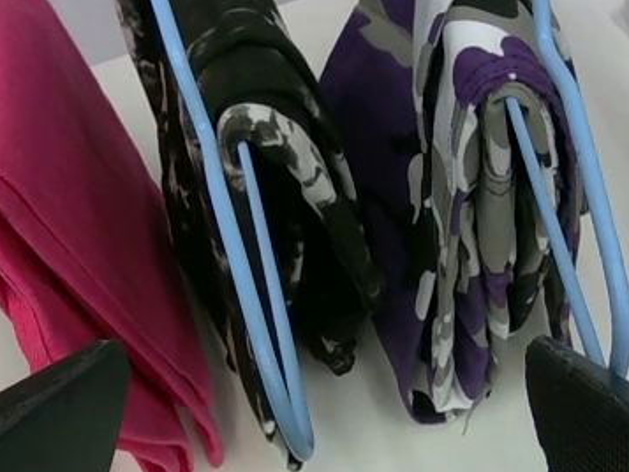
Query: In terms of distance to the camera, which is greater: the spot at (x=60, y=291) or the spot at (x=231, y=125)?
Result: the spot at (x=60, y=291)
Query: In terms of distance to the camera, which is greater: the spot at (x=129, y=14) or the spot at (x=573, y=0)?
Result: the spot at (x=573, y=0)
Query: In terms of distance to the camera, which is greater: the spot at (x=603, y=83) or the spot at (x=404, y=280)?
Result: the spot at (x=603, y=83)
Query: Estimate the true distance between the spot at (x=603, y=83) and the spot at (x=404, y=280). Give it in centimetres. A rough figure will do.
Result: about 29cm
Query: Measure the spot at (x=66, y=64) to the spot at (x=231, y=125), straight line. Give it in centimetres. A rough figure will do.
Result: about 21cm
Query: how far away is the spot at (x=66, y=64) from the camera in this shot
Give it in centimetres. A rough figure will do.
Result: about 40cm
